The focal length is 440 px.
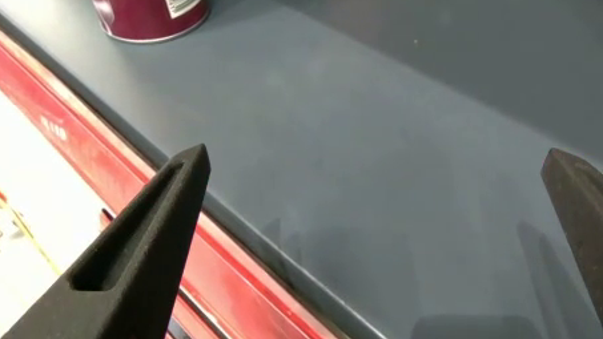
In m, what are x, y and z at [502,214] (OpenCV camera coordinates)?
(0.084, 0.019, 0.174)

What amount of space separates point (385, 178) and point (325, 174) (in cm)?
2.7

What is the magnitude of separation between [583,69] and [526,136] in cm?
7.2

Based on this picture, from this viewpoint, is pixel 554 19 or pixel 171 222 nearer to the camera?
pixel 171 222

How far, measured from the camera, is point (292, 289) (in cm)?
16.3

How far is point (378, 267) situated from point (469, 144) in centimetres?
8.0

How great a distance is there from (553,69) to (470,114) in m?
0.068

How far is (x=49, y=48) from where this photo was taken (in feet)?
0.886

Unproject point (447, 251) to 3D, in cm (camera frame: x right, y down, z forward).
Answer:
(5.7, 3.2, 16.5)

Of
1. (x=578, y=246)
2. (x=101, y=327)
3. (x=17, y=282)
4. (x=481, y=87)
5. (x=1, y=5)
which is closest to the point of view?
(x=101, y=327)

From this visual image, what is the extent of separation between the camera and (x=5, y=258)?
1148 mm

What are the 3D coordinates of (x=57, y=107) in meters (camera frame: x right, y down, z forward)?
(-0.129, -0.033, 0.247)

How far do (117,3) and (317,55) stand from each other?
0.112 meters

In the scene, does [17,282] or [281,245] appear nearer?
[281,245]

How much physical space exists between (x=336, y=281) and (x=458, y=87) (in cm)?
13.2

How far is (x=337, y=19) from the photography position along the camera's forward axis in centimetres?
27.8

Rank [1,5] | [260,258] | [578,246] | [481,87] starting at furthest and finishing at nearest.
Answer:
[1,5], [481,87], [260,258], [578,246]

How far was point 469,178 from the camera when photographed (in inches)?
7.39

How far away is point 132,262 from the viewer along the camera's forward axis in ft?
0.275

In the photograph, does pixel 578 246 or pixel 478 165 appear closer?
pixel 578 246

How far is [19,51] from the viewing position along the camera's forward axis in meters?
0.267

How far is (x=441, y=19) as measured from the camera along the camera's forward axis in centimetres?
27.3

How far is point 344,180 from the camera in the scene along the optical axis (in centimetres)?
19.2
